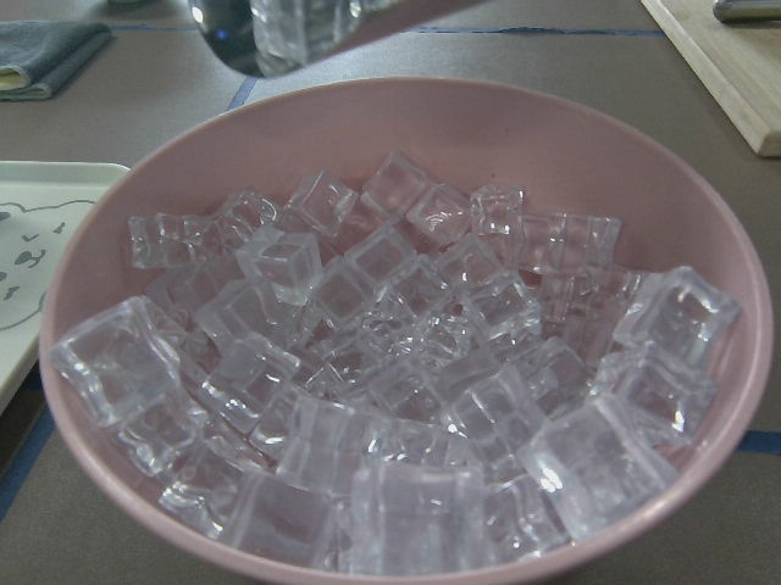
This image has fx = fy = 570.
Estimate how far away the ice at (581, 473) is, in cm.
13.0
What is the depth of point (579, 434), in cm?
13.7
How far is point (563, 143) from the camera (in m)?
0.223
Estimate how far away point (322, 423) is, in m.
0.159
